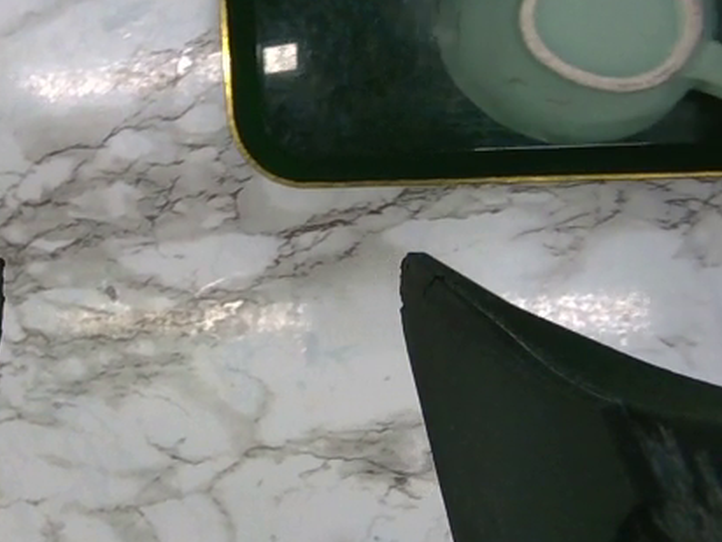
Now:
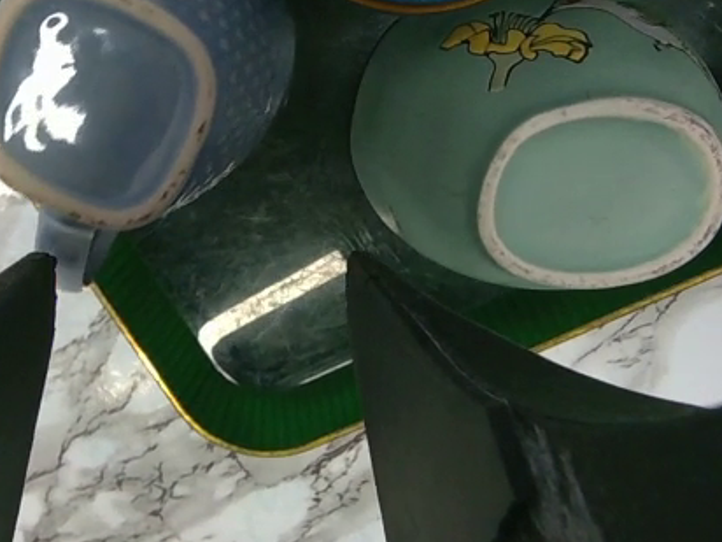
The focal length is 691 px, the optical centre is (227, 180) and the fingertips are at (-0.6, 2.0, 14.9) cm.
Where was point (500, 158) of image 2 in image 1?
out of view
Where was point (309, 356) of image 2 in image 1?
[333, 136]
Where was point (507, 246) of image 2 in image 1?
[538, 34]
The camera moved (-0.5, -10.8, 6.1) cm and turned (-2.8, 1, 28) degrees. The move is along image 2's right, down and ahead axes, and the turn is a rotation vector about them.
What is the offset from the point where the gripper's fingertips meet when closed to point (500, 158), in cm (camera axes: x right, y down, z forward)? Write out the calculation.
Same point in image 1: out of view, so can't triangulate
Depth by eye ≈ 14.0 cm
Right of the camera = (x - centre x) · depth / focal length = (500 - 227) · 14.0 / 691 = 5.5 cm
Down from the camera = (y - centre y) · depth / focal length = (158 - 180) · 14.0 / 691 = -0.4 cm
From the fingertips = (right, down, depth) - fingertips = (5.5, -0.4, 14.0) - (-0.6, 2.0, 14.9) = (6.1, -2.4, -0.9) cm
Would the fingertips close on that exact spot? no
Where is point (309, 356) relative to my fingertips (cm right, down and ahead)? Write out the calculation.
Same point in image 1: (333, 136)
Lens distortion: small
Corrected for the turn = (333, 136) rotated by (2.8, -1, -28) degrees = (280, 61)
Disparity in y = 61 - 356 = -295 px
Pixels from centre = 61 - 180 = -119 px
Depth = (focal length · move down - pixels from centre · move ahead) / disparity = (691 · (-10.8) - (-119) · 6.1) / (-295) = (-7462.8 - (-725.9)) / (-295) = -6736.9 / (-295) = 22.8 cm
Right of the camera = (x - centre x) · depth / focal length = (309 - 227) · 22.8 / 691 = 2.7 cm
Down from the camera = (y - centre y) · depth / focal length = (356 - 180) · 22.8 / 691 = 5.8 cm
From the fingertips = (right, down, depth) - fingertips = (2.7, 5.8, 22.8) - (-0.6, 2.0, 14.9) = (3.3, 3.8, 7.9) cm
Would the fingertips close on that exact spot? no
